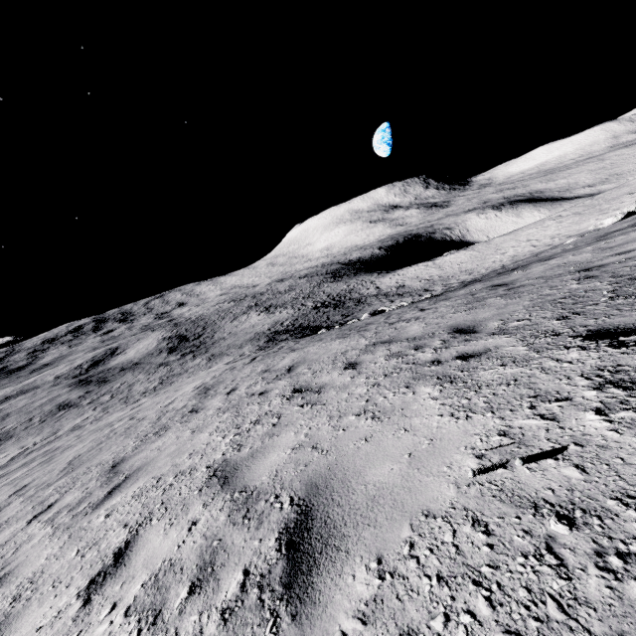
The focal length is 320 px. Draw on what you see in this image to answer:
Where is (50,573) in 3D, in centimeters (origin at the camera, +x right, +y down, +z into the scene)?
(-263, 251, 312)

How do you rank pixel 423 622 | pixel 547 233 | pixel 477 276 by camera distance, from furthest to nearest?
pixel 547 233 > pixel 477 276 > pixel 423 622

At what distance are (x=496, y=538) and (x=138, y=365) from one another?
59.5 metres

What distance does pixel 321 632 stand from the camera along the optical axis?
138 centimetres

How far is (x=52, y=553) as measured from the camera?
3.58 m

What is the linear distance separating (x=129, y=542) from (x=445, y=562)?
3000 mm

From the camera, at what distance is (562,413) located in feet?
6.78

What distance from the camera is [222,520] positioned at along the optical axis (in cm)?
263

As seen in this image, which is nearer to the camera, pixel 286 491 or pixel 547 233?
pixel 286 491

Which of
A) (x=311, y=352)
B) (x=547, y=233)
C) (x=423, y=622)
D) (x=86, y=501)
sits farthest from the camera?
(x=547, y=233)

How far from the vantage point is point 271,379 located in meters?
7.64

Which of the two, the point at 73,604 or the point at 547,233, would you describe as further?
the point at 547,233

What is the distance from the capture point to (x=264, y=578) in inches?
71.5

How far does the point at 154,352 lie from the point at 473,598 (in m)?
66.0

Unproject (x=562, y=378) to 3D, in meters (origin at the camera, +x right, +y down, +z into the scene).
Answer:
(1.91, 0.47, 2.48)

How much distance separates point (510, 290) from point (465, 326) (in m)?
2.38

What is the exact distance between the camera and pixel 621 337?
8.85 feet

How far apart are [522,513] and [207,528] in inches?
91.8

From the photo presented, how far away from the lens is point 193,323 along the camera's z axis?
254 ft

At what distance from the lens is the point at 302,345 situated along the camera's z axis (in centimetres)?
1213

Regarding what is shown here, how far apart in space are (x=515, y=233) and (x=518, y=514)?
54826mm

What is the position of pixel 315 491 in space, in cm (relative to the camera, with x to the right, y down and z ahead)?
(-2, 133, 243)

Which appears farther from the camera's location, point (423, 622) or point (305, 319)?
point (305, 319)
